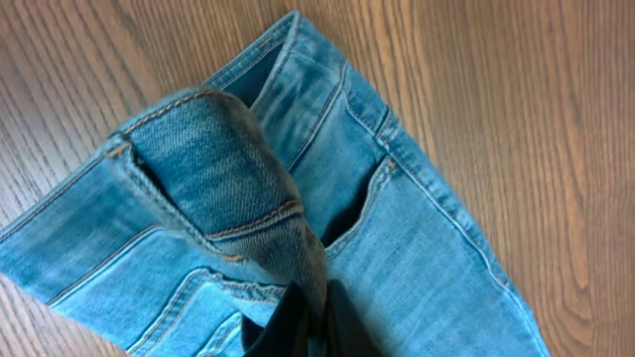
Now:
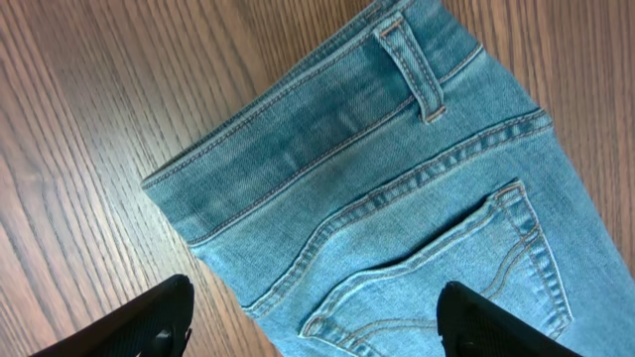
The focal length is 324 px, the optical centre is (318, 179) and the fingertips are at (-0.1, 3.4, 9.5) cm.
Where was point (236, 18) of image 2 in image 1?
[127, 39]
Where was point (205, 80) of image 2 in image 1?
[95, 102]
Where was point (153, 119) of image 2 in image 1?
[34, 143]
